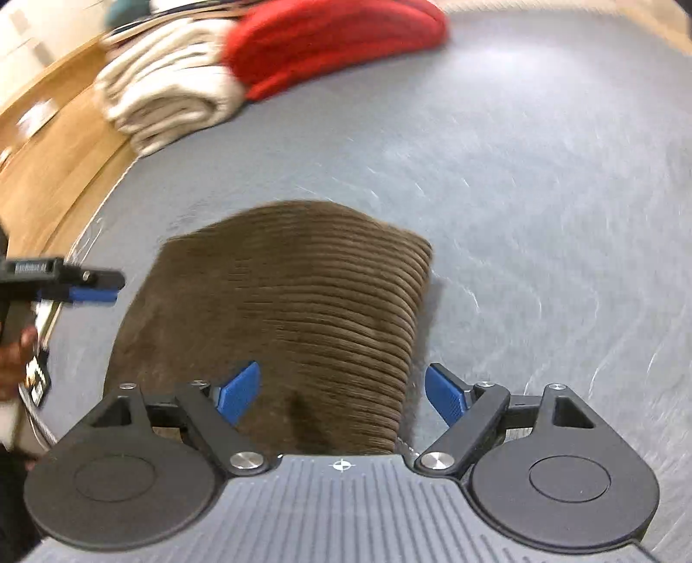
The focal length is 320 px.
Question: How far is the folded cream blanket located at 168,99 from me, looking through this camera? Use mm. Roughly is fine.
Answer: 771 mm.

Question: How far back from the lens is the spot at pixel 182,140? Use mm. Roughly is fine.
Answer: About 915 mm from the camera.

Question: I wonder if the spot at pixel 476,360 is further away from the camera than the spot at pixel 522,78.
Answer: no

